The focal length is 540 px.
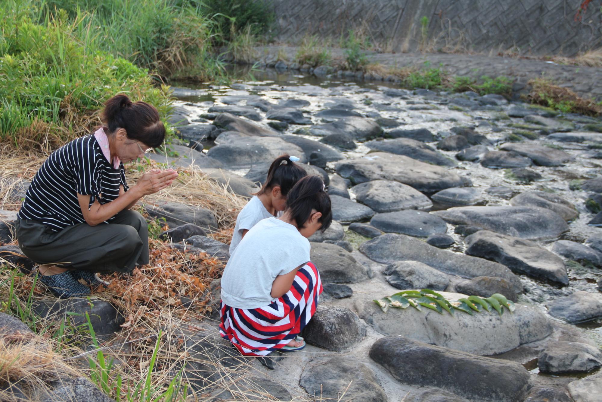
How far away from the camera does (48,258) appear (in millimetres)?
2561

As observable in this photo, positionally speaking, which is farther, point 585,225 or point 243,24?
point 243,24

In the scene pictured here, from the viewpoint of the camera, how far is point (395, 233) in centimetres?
458

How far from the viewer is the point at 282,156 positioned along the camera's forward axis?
2.88 meters

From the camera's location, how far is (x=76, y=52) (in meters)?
4.89

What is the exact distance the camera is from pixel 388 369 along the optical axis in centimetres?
259

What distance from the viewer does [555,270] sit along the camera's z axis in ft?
12.8

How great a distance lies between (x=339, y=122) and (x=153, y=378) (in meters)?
6.33

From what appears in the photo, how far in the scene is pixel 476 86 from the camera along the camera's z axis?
1162cm

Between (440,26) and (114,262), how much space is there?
46.9 feet

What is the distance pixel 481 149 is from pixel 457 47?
8142 mm

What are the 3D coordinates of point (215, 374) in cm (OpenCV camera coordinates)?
(-36, 73, 230)

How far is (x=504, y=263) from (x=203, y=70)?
826 centimetres

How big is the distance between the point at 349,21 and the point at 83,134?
537 inches

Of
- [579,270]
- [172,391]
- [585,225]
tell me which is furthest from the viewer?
[585,225]

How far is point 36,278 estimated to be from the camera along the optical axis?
2.51m

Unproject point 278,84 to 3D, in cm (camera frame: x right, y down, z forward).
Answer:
(-49, -256, 1202)

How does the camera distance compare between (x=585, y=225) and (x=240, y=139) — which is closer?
(x=585, y=225)

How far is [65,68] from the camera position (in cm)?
469

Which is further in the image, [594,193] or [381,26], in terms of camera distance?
[381,26]

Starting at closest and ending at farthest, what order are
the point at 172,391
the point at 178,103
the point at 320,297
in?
the point at 172,391 < the point at 320,297 < the point at 178,103

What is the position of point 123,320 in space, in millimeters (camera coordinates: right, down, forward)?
(-837, 562, 2572)

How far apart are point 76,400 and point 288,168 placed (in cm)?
154
